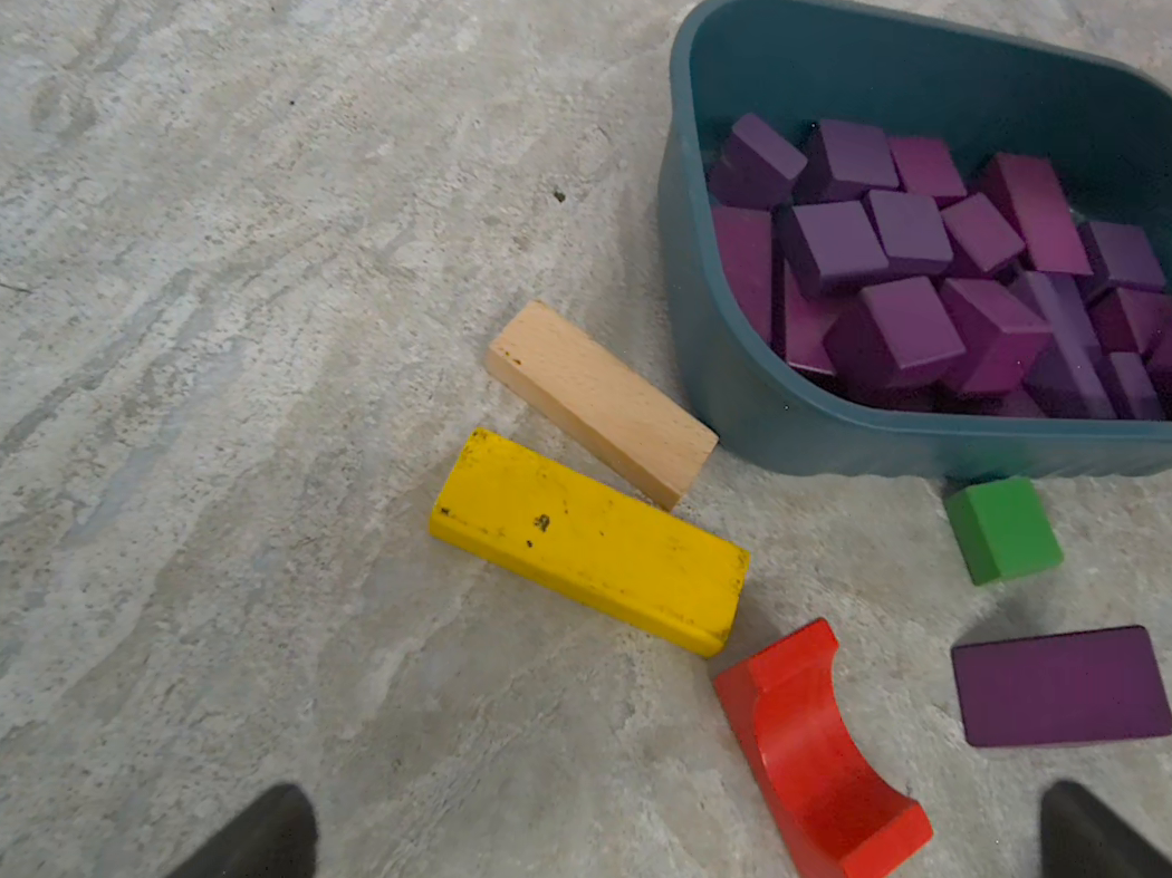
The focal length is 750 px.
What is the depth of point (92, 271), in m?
0.220
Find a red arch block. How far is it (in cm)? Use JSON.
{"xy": [855, 827], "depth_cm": 19.1}
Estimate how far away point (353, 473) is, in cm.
21.7
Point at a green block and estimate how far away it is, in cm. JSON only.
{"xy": [997, 515], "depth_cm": 25.9}
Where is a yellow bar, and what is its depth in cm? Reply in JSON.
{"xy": [520, 510], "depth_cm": 21.1}
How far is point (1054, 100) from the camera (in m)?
0.320
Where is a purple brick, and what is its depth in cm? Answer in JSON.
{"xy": [1056, 687], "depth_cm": 22.5}
